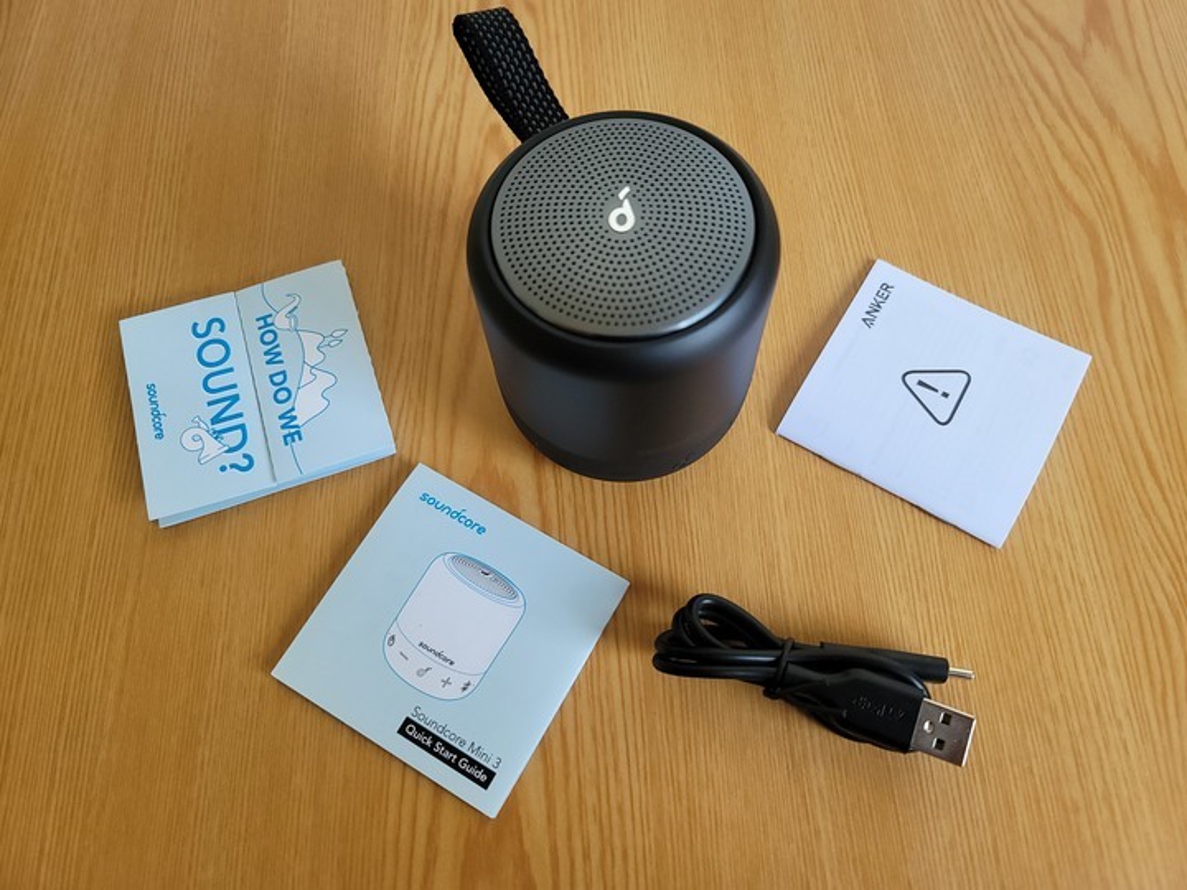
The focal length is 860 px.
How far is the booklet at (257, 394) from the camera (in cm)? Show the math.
Edge pixels: (133, 427), (371, 359)
Actual size ≈ 7.8 cm
Apparent size = √((371 - 133)² + (427 - 359)²) = 248 px
Depth = focal length · actual size / apparent size = 860 · 7.8 / 248 = 27.0 cm
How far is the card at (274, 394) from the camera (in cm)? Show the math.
Edge pixels: (133, 427), (371, 359)
Actual size ≈ 7.8 cm
Apparent size = √((371 - 133)² + (427 - 359)²) = 248 px
Depth = focal length · actual size / apparent size = 860 · 7.8 / 248 = 27.0 cm
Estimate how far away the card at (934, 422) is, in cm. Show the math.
Edge pixels: (825, 343), (1049, 456)
Actual size ≈ 7.7 cm
Apparent size = √((1049 - 825)² + (456 - 343)²) = 251 px
Depth = focal length · actual size / apparent size = 860 · 7.7 / 251 = 26.4 cm
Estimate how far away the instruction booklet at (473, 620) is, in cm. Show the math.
Edge pixels: (528, 523), (381, 748)
Actual size ≈ 7.6 cm
Apparent size = √((528 - 381)² + (748 - 523)²) = 269 px
Depth = focal length · actual size / apparent size = 860 · 7.6 / 269 = 24.3 cm
